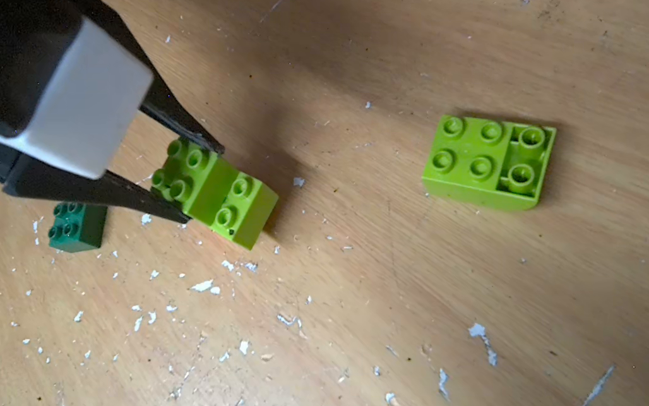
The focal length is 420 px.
Please tell me the depth of point (410, 77) as seen from the camera. -> That's 24.5 cm.
Let me know the depth of point (280, 346). -> That's 21.7 cm.
Compute the norm of the vector from point (95, 304) to point (410, 77). -> It comes to 24.4 cm.
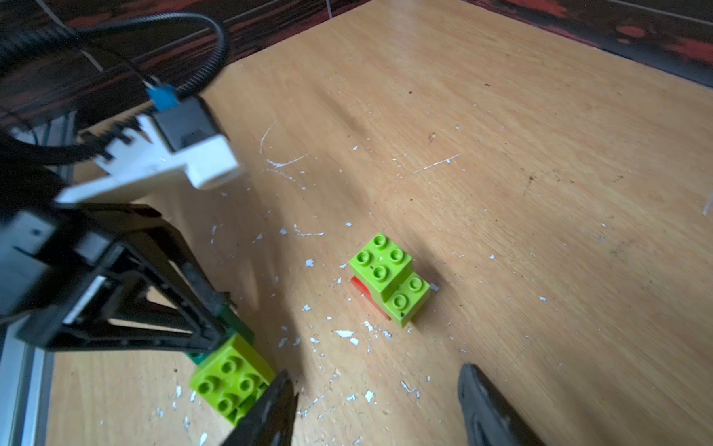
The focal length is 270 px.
Please tell me the depth of point (367, 138) as seen from the camera. -> That's 34.7 cm.
Let me know the depth of point (542, 101). -> That's 32.4 cm.
Compute the norm of the vector from point (367, 138) to point (307, 384). -> It comes to 26.1 cm.
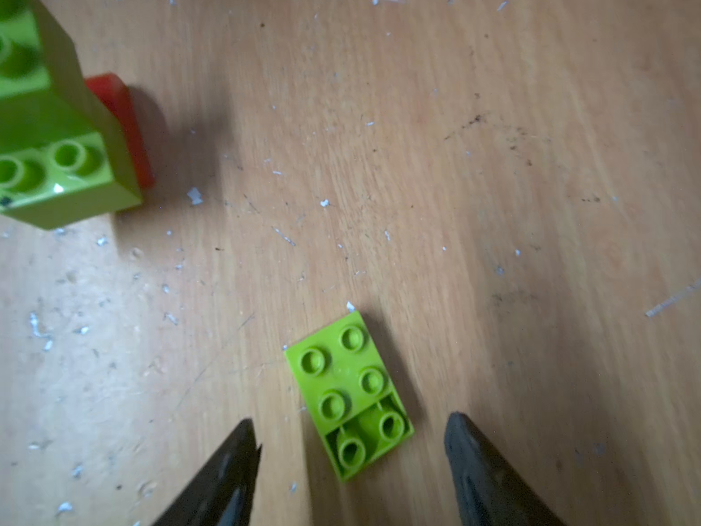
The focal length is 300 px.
Please tell me the depth of point (353, 231) as seen from the camera. -> That's 14.3 cm.
Let me know the depth of point (291, 47). -> That's 15.5 cm.
Compute the norm of the vector from point (291, 47) to point (447, 156). -> It comes to 9.7 cm.
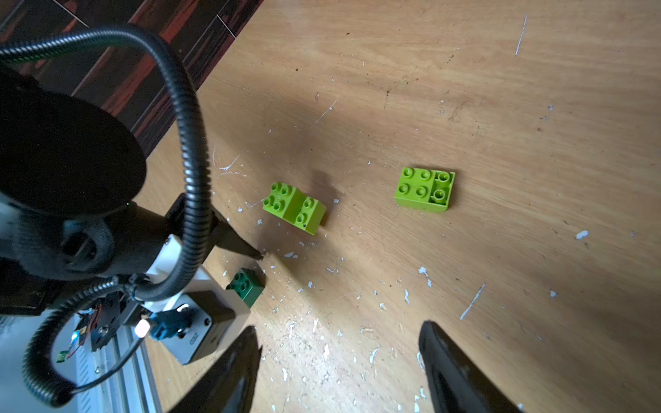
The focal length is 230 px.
Please tell me the depth of point (396, 55) as seen from the camera. -> That's 31.6 cm.
Let me know the depth of point (359, 288). -> That's 22.2 cm.
Compute the norm of the vector from point (396, 55) to point (447, 179). -> It comes to 20.6 cm.
